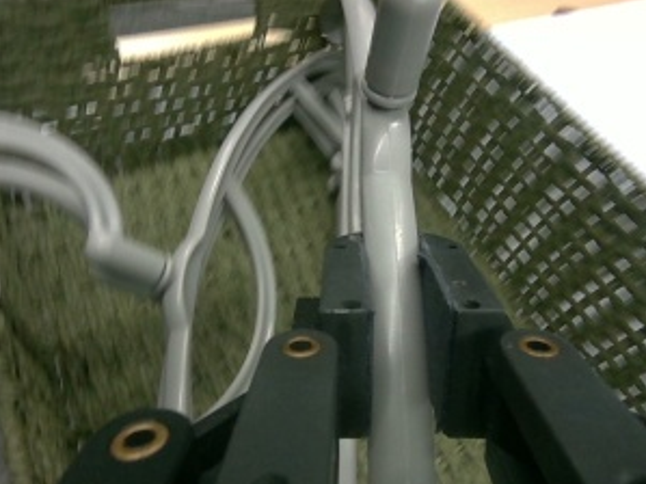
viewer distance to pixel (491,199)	0.279 m
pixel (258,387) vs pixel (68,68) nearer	Pixel (258,387)
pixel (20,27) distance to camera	0.225 m
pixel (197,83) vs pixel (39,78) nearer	Pixel (39,78)
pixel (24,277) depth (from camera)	0.252 m
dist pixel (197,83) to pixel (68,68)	0.072 m
